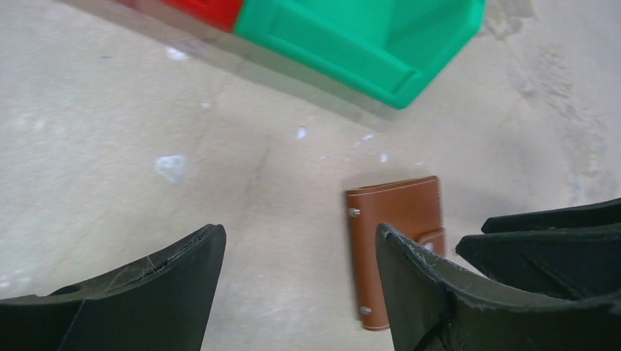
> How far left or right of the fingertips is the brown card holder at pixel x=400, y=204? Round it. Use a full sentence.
The left/right displacement of the brown card holder at pixel x=400, y=204 relative to the tool tip is 0.07 m right.
